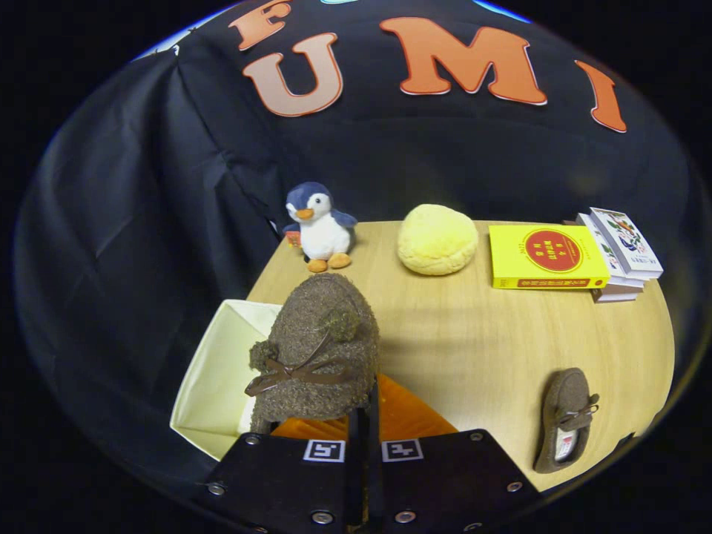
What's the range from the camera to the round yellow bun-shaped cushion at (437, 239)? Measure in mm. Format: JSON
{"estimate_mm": 425}

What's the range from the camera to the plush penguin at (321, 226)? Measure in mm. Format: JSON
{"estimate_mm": 527}

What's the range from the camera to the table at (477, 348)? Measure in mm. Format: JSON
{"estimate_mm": 359}

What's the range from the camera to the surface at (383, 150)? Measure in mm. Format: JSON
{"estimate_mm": 579}

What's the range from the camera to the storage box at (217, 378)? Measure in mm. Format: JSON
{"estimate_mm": 293}

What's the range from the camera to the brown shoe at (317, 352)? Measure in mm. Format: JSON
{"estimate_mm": 115}

